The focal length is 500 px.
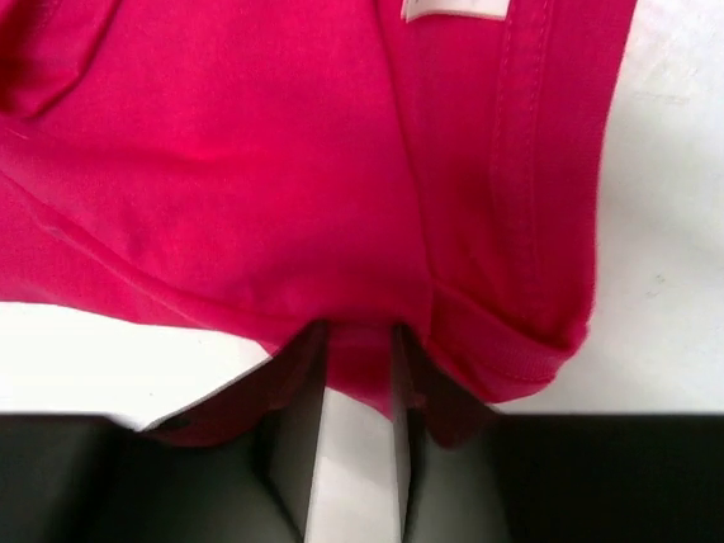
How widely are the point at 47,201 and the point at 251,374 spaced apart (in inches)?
3.97

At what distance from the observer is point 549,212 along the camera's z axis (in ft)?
0.43

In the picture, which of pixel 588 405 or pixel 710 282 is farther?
pixel 588 405

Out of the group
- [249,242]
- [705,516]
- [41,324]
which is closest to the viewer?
[705,516]

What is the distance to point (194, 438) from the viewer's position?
0.216ft

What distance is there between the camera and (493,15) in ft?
0.38

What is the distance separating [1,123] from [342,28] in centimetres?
10.5

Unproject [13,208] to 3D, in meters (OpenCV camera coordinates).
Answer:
(-0.113, -0.020, 0.164)

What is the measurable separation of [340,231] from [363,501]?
0.405 feet

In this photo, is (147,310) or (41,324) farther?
(41,324)

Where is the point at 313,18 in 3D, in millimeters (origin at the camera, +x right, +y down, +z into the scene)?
(-12, -63, 124)

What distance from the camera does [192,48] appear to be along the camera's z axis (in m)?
0.14

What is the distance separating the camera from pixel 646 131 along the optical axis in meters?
0.12

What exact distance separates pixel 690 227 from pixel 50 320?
0.23 metres

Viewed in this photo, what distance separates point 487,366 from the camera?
5.90 inches

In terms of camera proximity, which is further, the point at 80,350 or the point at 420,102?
the point at 80,350

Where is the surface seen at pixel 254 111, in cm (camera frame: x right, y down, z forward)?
(-3.0, -4.4, 13.9)

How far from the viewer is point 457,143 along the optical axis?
0.432 ft

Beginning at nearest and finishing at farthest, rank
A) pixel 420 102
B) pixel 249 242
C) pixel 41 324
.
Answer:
pixel 420 102, pixel 249 242, pixel 41 324

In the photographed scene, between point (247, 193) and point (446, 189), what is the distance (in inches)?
2.28

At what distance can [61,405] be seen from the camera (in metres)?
0.23

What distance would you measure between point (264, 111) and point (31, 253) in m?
0.10

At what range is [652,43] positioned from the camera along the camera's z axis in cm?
11.6
